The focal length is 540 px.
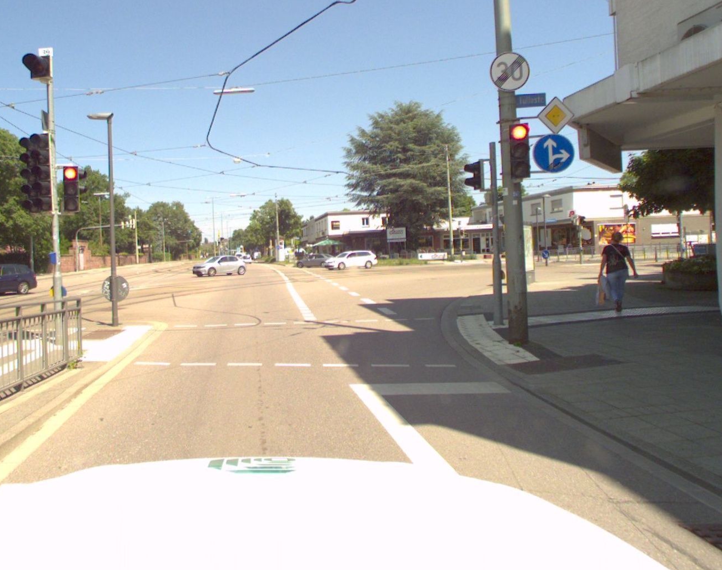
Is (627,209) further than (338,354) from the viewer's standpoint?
Yes

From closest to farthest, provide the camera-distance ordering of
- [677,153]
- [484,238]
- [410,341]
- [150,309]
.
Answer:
1. [410,341]
2. [150,309]
3. [677,153]
4. [484,238]

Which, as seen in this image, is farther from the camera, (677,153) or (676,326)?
(677,153)

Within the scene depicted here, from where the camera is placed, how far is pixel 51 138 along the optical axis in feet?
27.6

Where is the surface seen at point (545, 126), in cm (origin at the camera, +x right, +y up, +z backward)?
(269, 241, -894)

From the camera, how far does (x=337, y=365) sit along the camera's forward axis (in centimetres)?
754

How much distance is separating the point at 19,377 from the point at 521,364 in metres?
6.20

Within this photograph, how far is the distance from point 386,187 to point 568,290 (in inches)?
1837

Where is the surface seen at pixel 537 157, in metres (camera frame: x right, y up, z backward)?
(2.54, 1.92, -8.83)

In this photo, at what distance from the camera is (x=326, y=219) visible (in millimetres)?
78039

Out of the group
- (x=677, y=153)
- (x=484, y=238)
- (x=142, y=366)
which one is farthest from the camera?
(x=484, y=238)

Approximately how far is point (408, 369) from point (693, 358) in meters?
3.24

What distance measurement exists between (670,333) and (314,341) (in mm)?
5241

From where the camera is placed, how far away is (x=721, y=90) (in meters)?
8.26

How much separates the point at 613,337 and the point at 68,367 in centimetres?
790

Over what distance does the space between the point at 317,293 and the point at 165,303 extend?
5.86m

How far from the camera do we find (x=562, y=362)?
767cm

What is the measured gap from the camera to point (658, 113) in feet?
31.6

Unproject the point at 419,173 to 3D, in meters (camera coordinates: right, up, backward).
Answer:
(5.73, 12.15, -61.29)

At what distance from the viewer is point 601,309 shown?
12.3 metres

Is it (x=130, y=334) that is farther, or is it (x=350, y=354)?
(x=130, y=334)

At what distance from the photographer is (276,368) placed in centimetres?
740

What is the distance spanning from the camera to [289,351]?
8.52m
